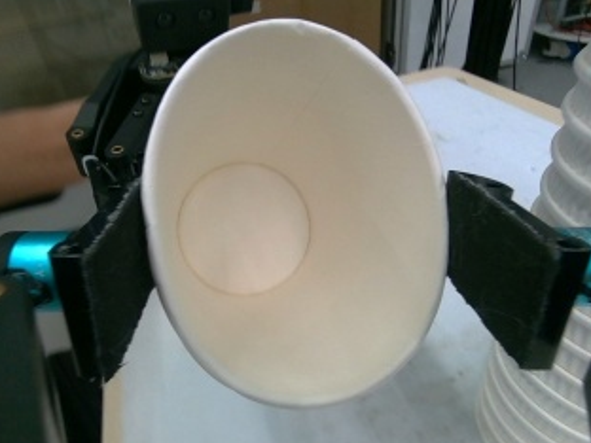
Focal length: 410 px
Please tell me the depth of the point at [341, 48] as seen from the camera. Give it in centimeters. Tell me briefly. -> It's about 11.0 cm away.
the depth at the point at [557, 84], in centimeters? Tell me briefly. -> It's roughly 224.5 cm from the lens.
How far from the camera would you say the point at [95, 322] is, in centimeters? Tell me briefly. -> Somewhere near 7.2 cm.
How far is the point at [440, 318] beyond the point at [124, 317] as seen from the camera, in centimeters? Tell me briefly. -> That's about 20.8 cm.
